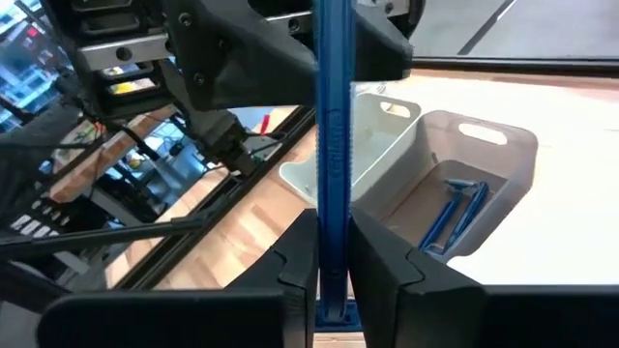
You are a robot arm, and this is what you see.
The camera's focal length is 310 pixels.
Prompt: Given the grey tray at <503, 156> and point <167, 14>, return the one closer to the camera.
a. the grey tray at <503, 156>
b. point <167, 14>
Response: b.

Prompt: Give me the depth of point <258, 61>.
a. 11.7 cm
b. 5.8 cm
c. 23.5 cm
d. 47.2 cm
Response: a.

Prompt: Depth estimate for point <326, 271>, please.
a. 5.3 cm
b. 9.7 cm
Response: b.

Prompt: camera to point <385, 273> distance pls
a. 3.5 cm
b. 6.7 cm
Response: b.

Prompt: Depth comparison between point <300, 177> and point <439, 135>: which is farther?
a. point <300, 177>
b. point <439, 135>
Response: a.

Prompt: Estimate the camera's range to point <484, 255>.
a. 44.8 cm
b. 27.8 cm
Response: b.

